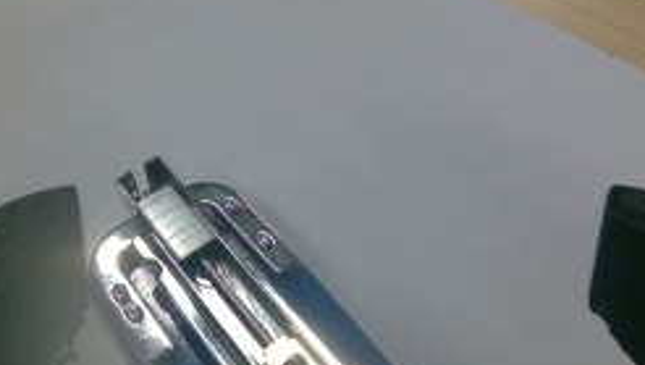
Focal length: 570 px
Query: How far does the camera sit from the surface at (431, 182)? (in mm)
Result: approximately 211mm
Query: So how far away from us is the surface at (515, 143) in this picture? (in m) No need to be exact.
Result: approximately 0.22m
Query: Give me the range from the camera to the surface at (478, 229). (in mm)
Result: approximately 198mm
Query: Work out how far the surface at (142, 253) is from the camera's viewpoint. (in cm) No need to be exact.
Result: approximately 16cm
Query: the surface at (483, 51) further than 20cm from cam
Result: yes
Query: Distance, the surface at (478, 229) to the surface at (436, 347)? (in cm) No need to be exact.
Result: approximately 5cm
